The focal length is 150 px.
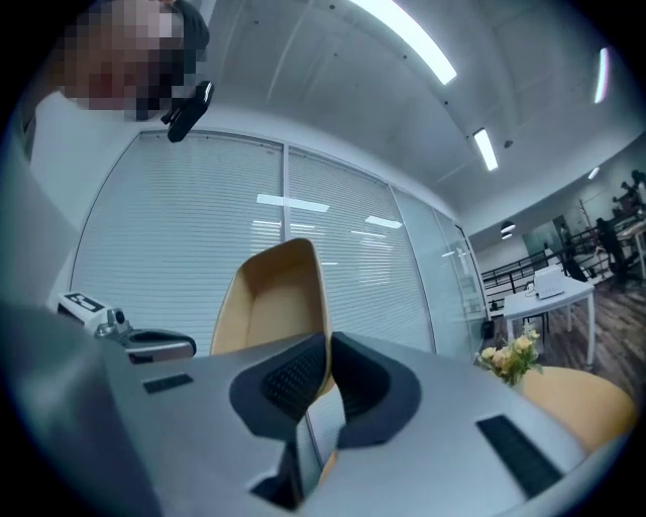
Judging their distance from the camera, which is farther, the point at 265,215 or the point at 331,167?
the point at 331,167

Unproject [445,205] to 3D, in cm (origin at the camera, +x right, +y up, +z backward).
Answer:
(248.3, 108.5, -262.2)

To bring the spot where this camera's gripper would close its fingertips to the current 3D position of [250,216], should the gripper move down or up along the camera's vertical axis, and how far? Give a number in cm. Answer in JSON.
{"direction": "up", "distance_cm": 25.0}

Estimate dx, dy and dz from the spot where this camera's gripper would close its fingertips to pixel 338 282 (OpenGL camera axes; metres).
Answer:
(0.069, -0.079, -0.687)

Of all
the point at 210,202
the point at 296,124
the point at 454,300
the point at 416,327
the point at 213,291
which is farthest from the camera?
the point at 454,300

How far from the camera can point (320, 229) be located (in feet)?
2.79

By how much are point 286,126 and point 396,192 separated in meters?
1.25

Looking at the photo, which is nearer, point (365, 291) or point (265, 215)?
point (265, 215)

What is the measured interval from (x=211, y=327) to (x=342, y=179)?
1.24 meters

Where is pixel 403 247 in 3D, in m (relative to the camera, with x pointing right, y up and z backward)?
(0.641, 0.079, -1.200)

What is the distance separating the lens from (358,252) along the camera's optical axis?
3.056 ft

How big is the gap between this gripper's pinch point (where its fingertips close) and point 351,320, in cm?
71.9

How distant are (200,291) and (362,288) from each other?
2.602 ft

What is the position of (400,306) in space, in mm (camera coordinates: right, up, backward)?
(504, -340, -963)

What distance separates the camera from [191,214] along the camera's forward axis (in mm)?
533

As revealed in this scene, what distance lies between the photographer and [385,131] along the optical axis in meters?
1.89

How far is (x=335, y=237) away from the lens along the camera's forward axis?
2.901ft

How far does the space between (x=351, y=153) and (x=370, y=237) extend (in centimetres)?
94.0

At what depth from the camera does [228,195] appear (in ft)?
2.13

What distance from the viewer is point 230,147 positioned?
72.9 centimetres

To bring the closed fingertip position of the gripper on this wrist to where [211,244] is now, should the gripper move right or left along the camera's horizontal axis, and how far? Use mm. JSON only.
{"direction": "left", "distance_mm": 481}

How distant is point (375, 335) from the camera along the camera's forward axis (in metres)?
0.79

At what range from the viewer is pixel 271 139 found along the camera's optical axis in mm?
863

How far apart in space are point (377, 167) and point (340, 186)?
0.77m

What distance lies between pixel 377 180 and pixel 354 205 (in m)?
0.57

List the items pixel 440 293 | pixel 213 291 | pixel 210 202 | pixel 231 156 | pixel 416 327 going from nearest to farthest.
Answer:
pixel 213 291 < pixel 210 202 < pixel 231 156 < pixel 416 327 < pixel 440 293

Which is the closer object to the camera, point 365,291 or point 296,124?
point 365,291
